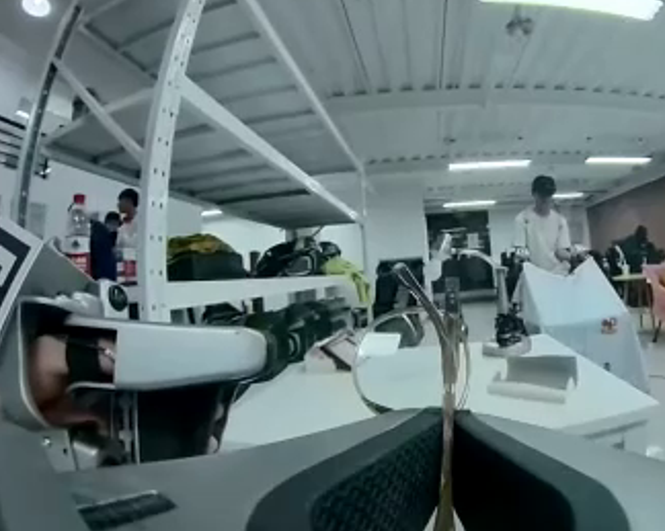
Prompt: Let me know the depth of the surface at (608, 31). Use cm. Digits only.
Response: 143.1

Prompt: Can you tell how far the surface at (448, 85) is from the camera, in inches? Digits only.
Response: 106.4

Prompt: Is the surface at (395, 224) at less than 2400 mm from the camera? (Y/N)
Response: N

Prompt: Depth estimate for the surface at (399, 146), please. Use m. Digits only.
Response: 4.245

